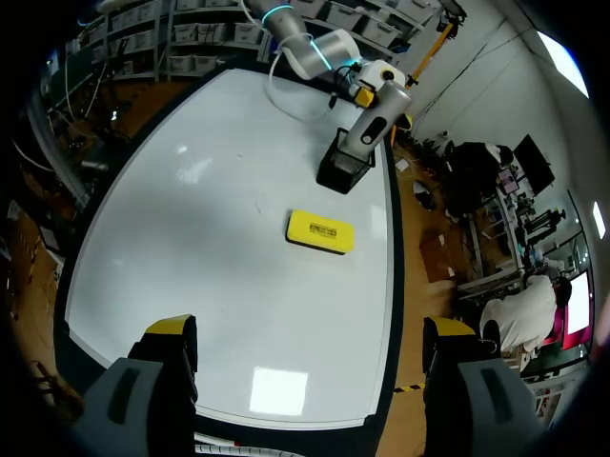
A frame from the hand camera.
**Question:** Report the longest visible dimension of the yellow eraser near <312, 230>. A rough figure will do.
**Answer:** 4 inches

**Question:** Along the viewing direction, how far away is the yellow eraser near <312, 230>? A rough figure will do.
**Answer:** 12 inches

